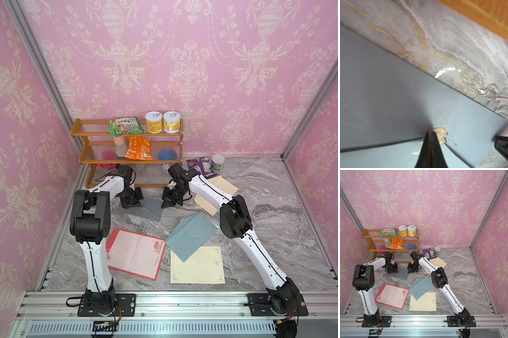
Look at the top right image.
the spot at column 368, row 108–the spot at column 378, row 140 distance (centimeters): 3.1
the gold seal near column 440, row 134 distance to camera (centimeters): 10.1
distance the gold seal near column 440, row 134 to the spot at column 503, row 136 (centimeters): 10.2
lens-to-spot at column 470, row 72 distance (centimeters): 8.5
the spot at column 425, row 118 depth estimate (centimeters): 9.0
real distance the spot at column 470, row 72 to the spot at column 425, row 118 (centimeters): 5.8
